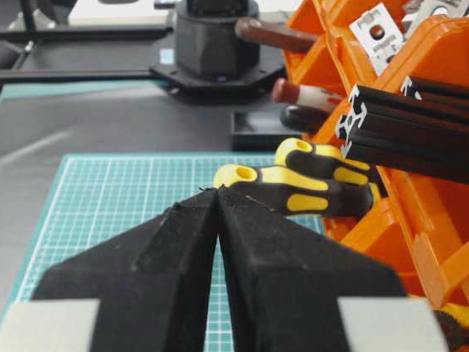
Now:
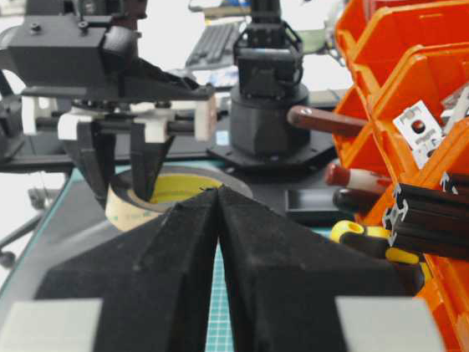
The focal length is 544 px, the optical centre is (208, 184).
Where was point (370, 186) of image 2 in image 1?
[320, 104]
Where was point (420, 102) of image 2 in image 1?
[381, 5]
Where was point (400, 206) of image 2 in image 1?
[358, 111]
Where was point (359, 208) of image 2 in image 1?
[308, 128]
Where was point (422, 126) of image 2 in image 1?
[381, 33]
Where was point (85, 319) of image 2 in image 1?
on the gripper
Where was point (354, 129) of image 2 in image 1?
[306, 43]
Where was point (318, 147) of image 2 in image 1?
[267, 68]
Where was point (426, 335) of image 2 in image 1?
on the gripper
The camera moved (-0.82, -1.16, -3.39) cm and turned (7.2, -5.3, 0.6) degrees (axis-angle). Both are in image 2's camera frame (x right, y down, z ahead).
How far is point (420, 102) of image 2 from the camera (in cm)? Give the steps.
In image 1: (381, 5)
Lens distortion: small
Without the rotation = (381, 5) rotated by (-7.2, 5.3, -0.6) degrees = (430, 71)
Shift in y = 71 - 102 = -31 px
Pixels from centre = 71 - 184 = -113 px
Depth = (focal length · move down - pixels from centre · move ahead) / shift = (544 · (-1.16) - (-113) · (-3.39)) / (-31) = (-631.04 - 383.07) / (-31) = -1014.11 / (-31) = 32.7 cm
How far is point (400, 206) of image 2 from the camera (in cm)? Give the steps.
In image 1: (358, 111)
Lens distortion: small
Without the rotation = (358, 111) rotated by (-7.2, 5.3, -0.6) degrees = (412, 177)
Shift in y = 177 - 206 = -29 px
Pixels from centre = 177 - 184 = -7 px
Depth = (focal length · move down - pixels from centre · move ahead) / shift = (544 · (-1.16) - (-7) · (-3.39)) / (-29) = (-631.04 - 23.73) / (-29) = -654.77 / (-29) = 22.6 cm
